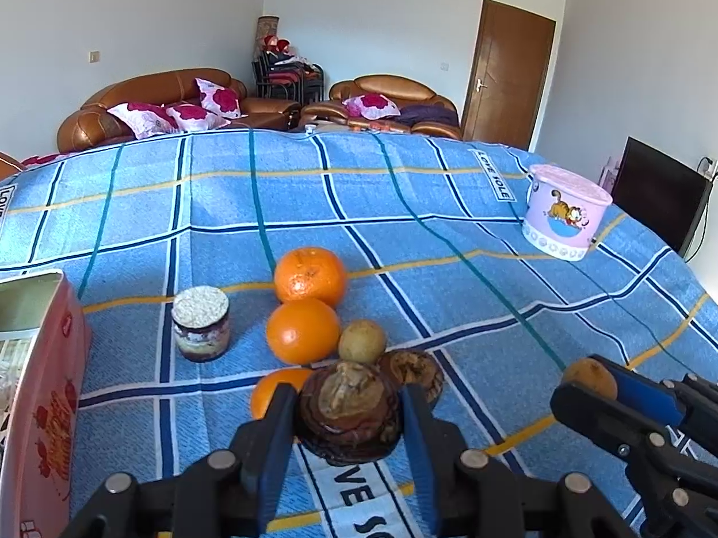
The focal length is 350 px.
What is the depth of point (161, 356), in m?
0.18
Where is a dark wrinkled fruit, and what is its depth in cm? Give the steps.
Position in the image: (350, 418)
Opposite edges: (348, 361), (348, 465)
Size in pixels = 465 - 361 = 104 px
Real size: about 3.4 cm
Distance = focal length * real size / size in pixels = 350 * 3.4 / 104 = 11.4 cm
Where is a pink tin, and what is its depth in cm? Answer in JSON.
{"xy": [566, 205], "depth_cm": 30.1}
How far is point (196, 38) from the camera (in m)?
2.40
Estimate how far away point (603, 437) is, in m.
0.10
